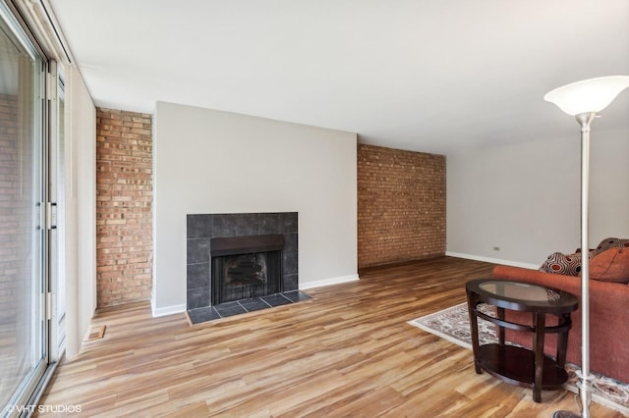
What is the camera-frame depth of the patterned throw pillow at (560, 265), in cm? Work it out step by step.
Edge pixels: (540, 265), (581, 266)
Actual size across the line of sight ≈ 33.2 cm
Size in pixels = sqrt((581 - 540)^2 + (266 - 265)^2) = 41 px
Focal length ≈ 290 px
Depth = focal length * actual size / size in pixels = 290 * 33.2 / 41 = 234.8 cm
